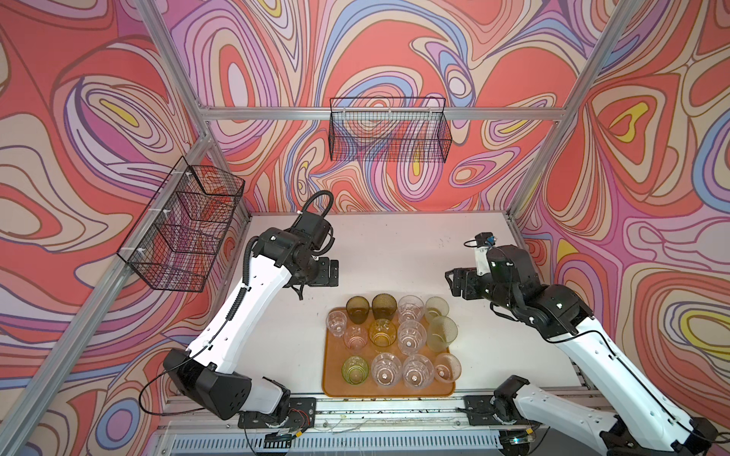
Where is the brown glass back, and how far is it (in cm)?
(358, 308), 90.3 cm
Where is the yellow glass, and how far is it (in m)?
(383, 333), 0.879 m
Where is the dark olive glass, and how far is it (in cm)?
(383, 305), 90.7 cm
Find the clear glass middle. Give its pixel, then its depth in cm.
(409, 306), 90.5 cm
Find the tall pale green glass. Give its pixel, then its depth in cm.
(441, 331), 87.6 cm
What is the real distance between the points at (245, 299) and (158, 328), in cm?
50.9
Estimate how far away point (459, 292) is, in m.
0.638
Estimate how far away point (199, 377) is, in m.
0.383
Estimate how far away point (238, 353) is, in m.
0.401
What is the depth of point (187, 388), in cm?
43.2
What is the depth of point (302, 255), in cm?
50.3
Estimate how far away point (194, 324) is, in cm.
90.5
